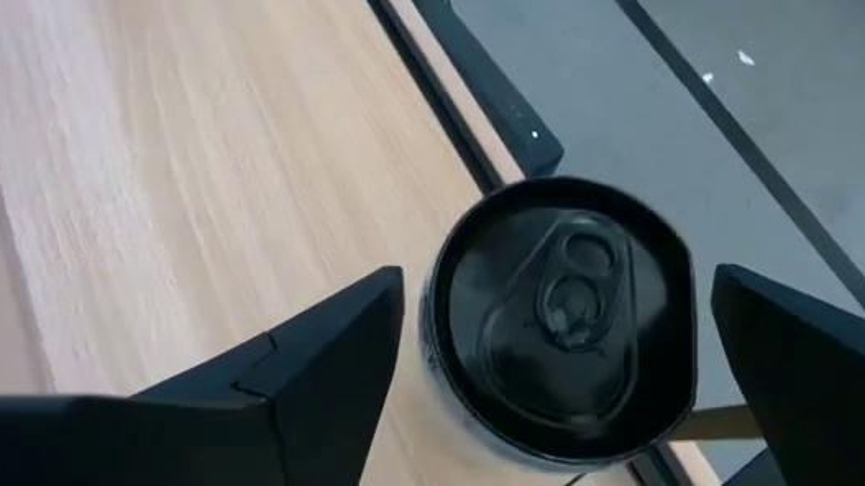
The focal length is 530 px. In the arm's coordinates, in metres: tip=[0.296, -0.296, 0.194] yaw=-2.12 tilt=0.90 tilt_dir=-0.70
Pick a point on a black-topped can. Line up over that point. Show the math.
Black-topped can: at (558, 317)
Spot straight below the gripper: (565, 283)
Offset right in the picture ≈ -0.003 m
Offset up in the picture ≈ -0.007 m
Picture right, in the arm's axes = (cos(yaw), sin(yaw)) = (cos(-2.12), sin(-2.12)) = (-0.522, -0.853)
Picture up, in the arm's axes = (-sin(yaw), cos(yaw)) = (0.853, -0.522)
Move = offset right · picture right + offset up · picture up = -0.003 · (-0.522, -0.853) + (-0.007) · (0.853, -0.522) = (-0.004, 0.006) m
New position = tip + move = (0.296, -0.296) + (-0.004, 0.006) = (0.292, -0.290) m
Distance to move = √((-0.004)² + 0.006²) = 0.007 m
Lined up already (within 0.02 m)? 0.007 < 0.02, so yes
